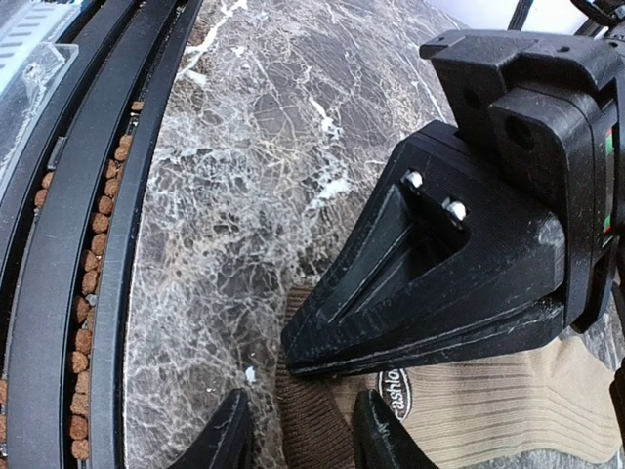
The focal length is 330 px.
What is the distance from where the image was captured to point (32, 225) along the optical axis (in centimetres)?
10.0

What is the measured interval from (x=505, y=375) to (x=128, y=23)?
29.7 cm

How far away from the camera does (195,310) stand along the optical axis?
0.349ft

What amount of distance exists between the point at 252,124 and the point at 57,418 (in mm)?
146

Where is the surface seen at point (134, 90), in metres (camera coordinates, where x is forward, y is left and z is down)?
(0.141, 0.084, -0.072)

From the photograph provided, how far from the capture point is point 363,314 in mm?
83

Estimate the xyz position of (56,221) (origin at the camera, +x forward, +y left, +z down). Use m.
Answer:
(0.100, 0.090, -0.005)

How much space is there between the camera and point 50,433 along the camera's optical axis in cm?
6.9

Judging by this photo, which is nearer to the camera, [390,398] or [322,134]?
[390,398]

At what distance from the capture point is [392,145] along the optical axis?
18.7 cm

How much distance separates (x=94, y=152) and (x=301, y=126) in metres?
0.101

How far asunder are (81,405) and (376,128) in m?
0.197

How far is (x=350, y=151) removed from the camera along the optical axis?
0.170 metres

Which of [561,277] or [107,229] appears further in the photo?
[107,229]

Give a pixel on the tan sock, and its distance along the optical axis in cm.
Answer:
(488, 401), 12.5 cm

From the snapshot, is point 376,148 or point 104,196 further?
point 376,148

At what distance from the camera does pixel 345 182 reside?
15.8 cm

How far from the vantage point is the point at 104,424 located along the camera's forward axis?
0.078 meters
